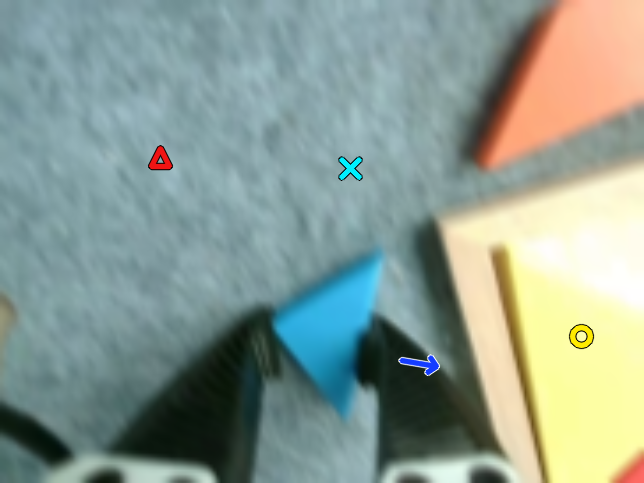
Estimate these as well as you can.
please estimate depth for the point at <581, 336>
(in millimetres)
111 millimeters
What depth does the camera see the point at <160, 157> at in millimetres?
104 millimeters
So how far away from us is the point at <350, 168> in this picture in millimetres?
105 millimeters
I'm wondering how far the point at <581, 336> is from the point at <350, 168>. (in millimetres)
69 millimeters
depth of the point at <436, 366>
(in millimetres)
99 millimeters
